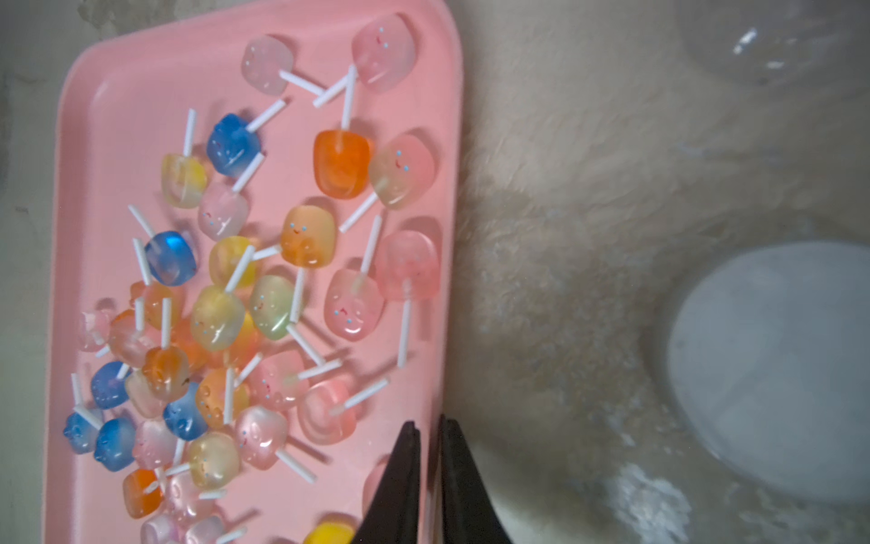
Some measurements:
Along the tool's pointing axis, how far past the tip is the pink tray at (89, 142)?
1. 12.0 centimetres 2. 51.4 centimetres 3. 24.8 centimetres
-> 1. 12.0 centimetres
What's the planar correction from the current tool axis to the pink tray at (89, 142)?
1. 19.4 centimetres right and 7.1 centimetres down 2. 19.4 centimetres left and 7.1 centimetres up 3. 19.4 centimetres right and 7.1 centimetres up 4. 19.4 centimetres left and 7.1 centimetres down
-> 2. 19.4 centimetres left and 7.1 centimetres up
